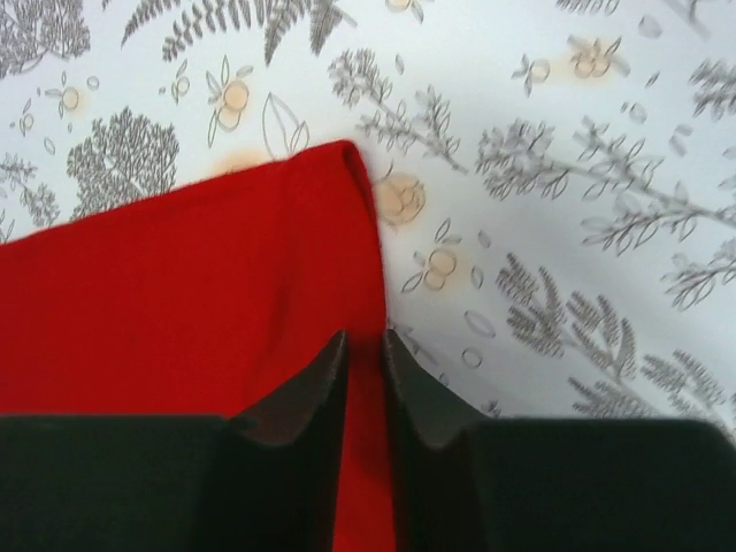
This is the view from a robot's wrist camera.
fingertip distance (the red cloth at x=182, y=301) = 8cm
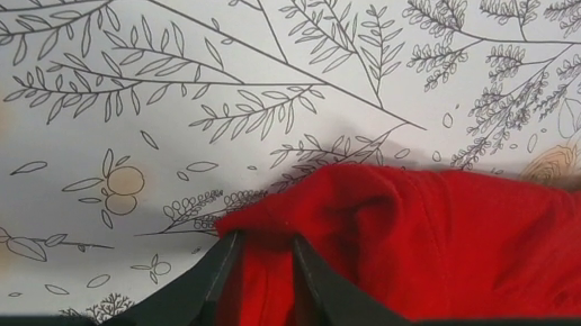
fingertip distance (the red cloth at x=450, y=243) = 9cm
